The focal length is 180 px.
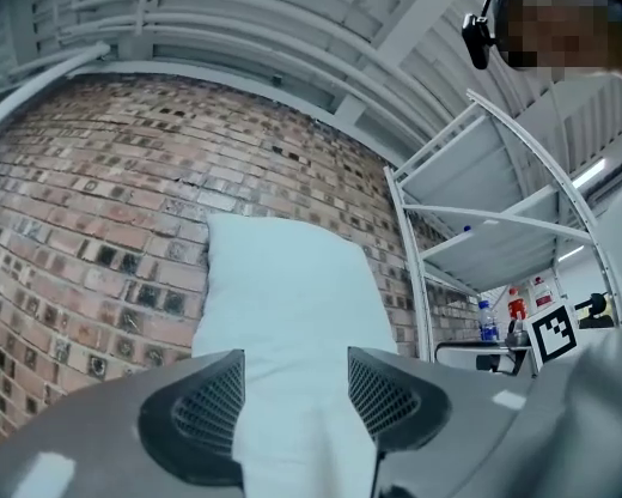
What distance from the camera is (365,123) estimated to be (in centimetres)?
147.9

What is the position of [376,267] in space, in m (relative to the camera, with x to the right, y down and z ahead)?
(0.248, 0.068, 0.668)

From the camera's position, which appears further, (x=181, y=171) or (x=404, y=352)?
(x=404, y=352)

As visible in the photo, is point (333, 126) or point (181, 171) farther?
point (333, 126)

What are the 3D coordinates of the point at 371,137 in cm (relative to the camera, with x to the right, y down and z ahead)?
(51.4, -93.9, 137.2)

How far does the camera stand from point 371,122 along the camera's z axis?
1.563m

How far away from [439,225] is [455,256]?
574 millimetres

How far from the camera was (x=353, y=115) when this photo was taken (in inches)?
48.42

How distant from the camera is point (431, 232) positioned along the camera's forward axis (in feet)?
3.622

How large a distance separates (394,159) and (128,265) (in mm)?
1729

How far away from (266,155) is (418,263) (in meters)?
0.731

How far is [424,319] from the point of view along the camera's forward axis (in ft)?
1.795

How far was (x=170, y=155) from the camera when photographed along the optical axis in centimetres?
46.9

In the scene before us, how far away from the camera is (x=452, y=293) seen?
92.6cm

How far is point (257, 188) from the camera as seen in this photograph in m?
0.571

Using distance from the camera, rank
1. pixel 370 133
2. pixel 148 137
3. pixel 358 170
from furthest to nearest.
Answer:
pixel 370 133
pixel 358 170
pixel 148 137

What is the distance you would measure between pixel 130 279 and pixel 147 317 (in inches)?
3.88

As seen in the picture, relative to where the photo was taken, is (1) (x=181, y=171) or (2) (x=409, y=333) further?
(2) (x=409, y=333)

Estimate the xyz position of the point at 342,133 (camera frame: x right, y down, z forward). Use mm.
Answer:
(224, -786, 1123)

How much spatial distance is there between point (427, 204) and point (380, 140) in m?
0.841

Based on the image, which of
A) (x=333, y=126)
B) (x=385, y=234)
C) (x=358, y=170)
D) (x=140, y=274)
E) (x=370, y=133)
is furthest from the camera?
(x=370, y=133)

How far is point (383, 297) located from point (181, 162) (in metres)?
0.835

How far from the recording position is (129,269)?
295 mm
